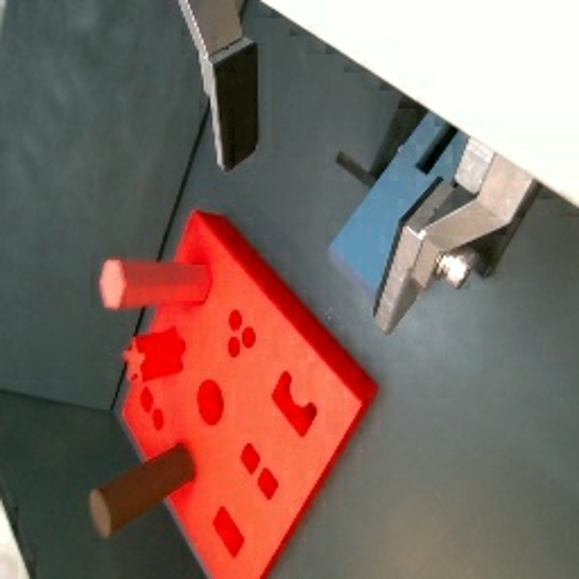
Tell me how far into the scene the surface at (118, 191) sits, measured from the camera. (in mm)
Approx. 435mm
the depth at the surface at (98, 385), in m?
Approx. 0.527m
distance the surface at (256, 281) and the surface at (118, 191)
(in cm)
Approx. 21.7cm
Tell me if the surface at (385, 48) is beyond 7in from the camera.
No
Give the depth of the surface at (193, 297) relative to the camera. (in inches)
Approx. 14.0in
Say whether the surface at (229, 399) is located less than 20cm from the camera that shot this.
No
